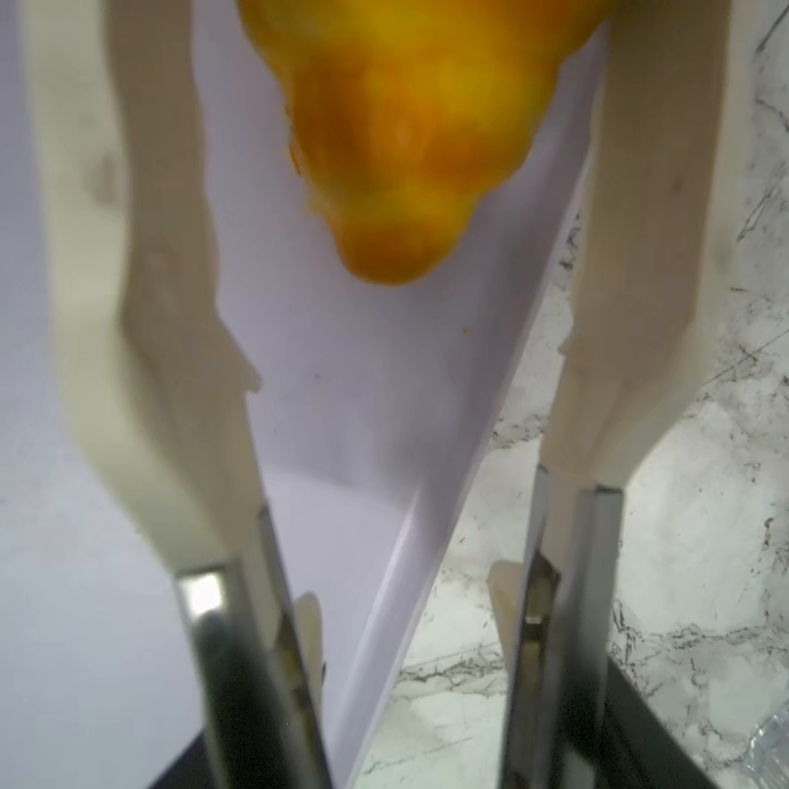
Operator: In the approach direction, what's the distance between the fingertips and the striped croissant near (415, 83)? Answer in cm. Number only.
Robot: 1.0
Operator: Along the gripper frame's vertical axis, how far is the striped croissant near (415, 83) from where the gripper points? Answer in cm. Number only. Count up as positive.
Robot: 9.4
